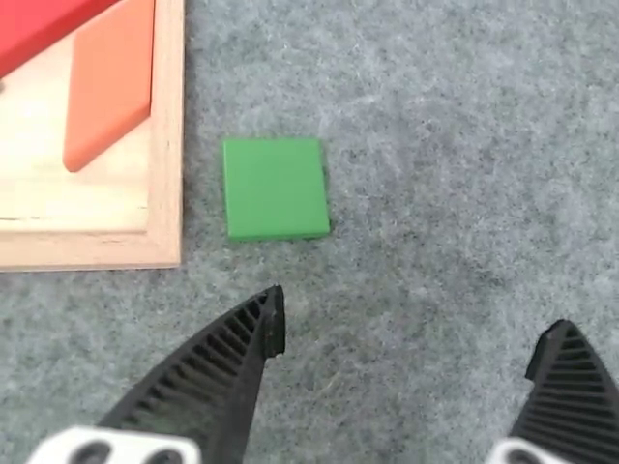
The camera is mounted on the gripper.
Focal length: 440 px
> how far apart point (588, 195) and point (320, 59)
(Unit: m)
approx. 0.132 meters
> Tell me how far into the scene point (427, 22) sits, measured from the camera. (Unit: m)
approx. 0.195 meters
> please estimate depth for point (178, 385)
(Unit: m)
approx. 0.090 meters
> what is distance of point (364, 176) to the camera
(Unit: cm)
approx. 17.2 centimeters
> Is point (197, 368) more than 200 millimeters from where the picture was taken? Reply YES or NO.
NO
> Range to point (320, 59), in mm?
approx. 180 millimeters
